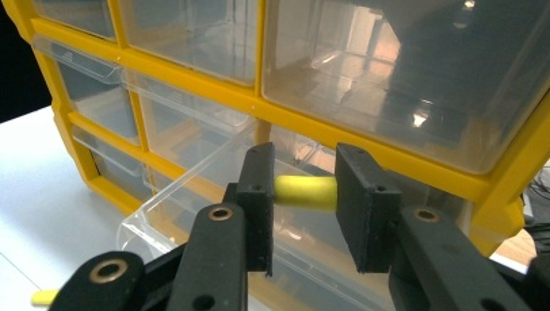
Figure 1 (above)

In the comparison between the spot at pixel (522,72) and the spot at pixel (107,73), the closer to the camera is the spot at pixel (522,72).
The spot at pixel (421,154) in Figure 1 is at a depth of 137 mm.
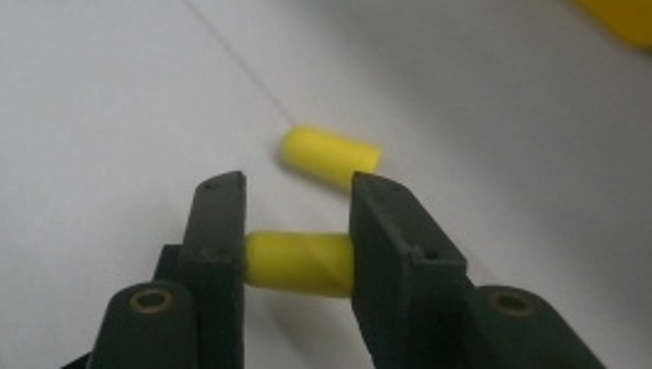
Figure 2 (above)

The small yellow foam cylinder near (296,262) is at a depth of 93 mm.
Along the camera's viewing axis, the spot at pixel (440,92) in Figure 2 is 160 mm out.
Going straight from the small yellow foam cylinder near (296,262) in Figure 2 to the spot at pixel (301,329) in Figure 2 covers 36 mm.
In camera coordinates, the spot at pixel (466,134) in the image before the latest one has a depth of 127 mm.
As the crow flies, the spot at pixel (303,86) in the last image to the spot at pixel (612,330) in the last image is 98 mm.
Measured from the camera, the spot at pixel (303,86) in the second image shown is 153 mm away.
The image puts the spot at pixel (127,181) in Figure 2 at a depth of 132 mm.
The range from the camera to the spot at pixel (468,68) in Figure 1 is 117 mm.
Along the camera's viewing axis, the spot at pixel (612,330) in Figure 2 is 135 mm out.
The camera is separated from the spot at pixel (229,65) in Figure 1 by 174 mm.
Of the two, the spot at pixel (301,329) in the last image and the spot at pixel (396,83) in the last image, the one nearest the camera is the spot at pixel (301,329) in the last image.
